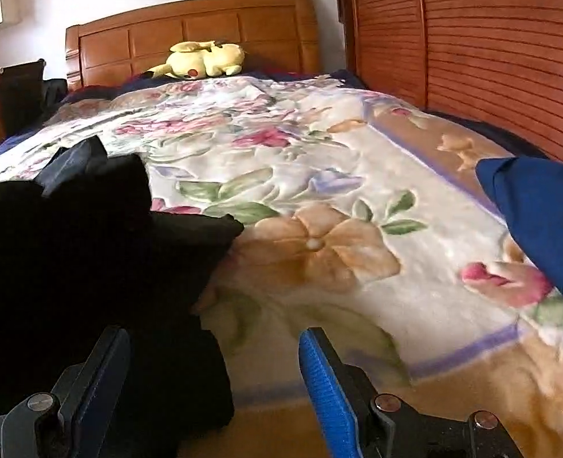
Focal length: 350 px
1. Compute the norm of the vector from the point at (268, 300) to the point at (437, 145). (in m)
about 0.419 m
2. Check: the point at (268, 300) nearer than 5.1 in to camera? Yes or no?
no
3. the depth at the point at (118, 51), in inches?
about 63.1 in
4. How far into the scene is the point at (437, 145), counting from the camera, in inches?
about 21.1 in
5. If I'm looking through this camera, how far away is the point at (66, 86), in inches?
about 64.6 in
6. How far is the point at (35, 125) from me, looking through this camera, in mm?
about 1226 mm
